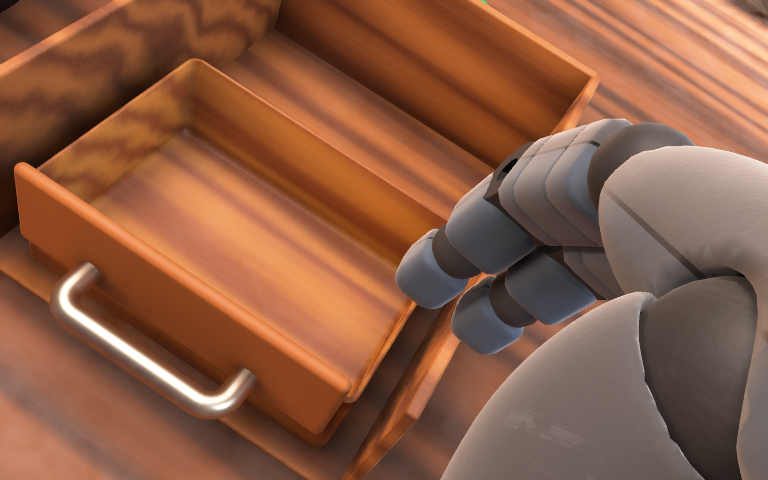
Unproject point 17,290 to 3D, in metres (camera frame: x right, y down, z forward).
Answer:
(-0.212, 0.029, 0.415)

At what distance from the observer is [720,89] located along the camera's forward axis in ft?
2.68

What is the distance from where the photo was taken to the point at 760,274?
0.07m

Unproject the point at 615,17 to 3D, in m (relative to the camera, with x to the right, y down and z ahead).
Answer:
(0.270, -0.260, 0.835)

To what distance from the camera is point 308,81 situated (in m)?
0.59

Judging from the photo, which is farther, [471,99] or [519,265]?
[471,99]

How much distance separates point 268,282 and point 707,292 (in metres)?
0.41

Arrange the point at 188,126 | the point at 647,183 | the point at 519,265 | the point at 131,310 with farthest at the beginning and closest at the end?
the point at 188,126, the point at 131,310, the point at 519,265, the point at 647,183

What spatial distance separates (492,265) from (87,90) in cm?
33.4

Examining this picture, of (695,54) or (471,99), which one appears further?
(695,54)

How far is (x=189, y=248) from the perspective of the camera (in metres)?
0.46

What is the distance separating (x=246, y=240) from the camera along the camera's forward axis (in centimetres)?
47.9

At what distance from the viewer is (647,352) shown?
0.233ft

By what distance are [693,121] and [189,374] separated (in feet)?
1.95

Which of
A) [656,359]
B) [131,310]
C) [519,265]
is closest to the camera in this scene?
[656,359]

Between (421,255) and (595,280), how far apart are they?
4.3 centimetres

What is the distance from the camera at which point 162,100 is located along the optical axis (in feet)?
1.51

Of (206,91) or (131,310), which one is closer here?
(131,310)

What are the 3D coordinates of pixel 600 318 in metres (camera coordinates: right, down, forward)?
(0.023, 0.008, 0.076)

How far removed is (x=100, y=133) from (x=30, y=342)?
0.12 meters

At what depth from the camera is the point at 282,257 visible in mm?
480

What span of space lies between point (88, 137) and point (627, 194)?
1.217ft

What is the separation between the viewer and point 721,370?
0.07m
